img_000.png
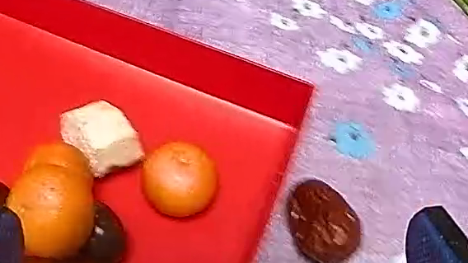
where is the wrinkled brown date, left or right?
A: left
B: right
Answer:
B: right
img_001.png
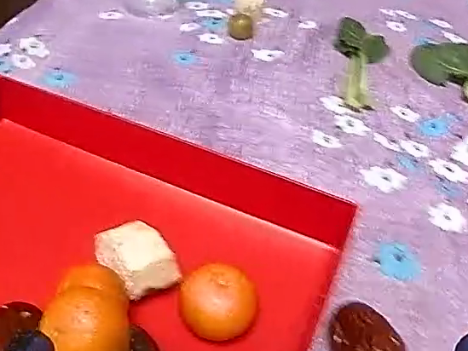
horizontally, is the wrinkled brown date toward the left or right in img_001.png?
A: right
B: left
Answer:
A: right
